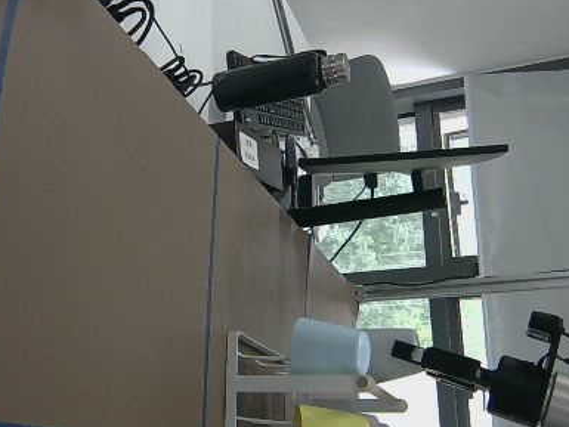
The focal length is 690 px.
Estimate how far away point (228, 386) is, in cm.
83.5
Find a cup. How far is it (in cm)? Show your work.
Position in the image: (325, 347)
Opposite edges: (290, 346), (370, 346)
Size in the image = 370 - 290 = 80 px
Real size ≈ 9.4 cm
Depth = focal length · real size / size in the image = 690 · 9.4 / 80 = 81.1 cm
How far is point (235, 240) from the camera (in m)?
0.922
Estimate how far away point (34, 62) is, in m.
0.557
